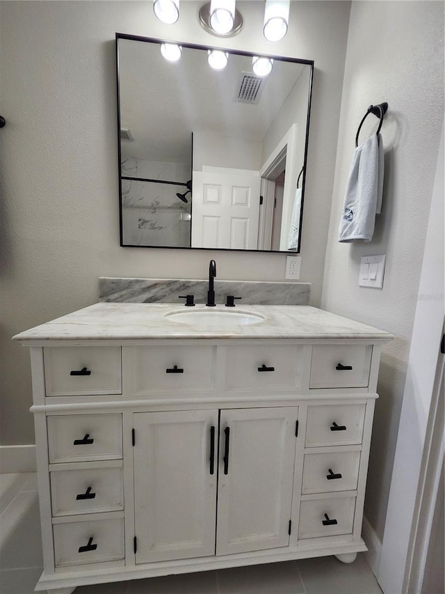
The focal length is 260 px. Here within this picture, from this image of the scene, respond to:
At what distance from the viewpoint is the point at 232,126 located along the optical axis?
4.13 feet

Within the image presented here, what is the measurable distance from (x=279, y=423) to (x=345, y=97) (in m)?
1.52

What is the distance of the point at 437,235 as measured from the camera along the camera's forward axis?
74cm

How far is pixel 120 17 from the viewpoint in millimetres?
1133

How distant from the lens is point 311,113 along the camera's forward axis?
129 centimetres

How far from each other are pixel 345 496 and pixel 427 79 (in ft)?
4.58

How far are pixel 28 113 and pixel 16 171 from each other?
261mm

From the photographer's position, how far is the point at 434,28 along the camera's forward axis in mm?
773

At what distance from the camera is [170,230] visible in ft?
4.14

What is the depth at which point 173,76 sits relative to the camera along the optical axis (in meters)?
1.19

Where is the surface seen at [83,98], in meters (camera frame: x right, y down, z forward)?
(-0.63, -0.90, 1.16)

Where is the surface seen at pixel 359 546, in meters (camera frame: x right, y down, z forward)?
(0.49, 0.89, 0.92)

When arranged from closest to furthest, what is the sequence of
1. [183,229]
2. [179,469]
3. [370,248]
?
1. [179,469]
2. [370,248]
3. [183,229]

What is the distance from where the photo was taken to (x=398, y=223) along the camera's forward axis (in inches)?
35.4

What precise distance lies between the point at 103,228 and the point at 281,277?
938mm

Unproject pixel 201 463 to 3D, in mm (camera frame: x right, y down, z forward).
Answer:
(-68, 533, 821)

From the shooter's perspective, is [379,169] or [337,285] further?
[337,285]

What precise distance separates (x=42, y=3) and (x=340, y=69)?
1.38 meters

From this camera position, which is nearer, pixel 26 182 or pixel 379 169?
pixel 379 169

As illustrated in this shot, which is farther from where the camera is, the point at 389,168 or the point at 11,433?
the point at 11,433

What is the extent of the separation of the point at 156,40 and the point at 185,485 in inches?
70.2

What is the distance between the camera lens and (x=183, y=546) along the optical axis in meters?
0.84

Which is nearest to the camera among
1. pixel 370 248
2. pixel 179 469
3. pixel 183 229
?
pixel 179 469
